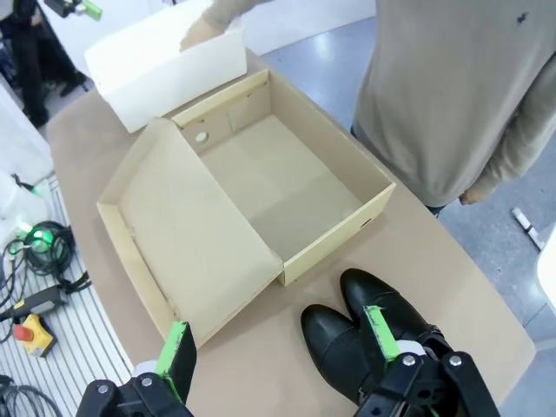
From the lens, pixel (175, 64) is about 23.3 inches away.
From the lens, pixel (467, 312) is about 18.6 inches away.
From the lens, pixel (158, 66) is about 22.3 inches away.
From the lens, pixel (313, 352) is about 17.3 inches away.
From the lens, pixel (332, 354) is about 16.4 inches away.
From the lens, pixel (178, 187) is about 19.6 inches away.
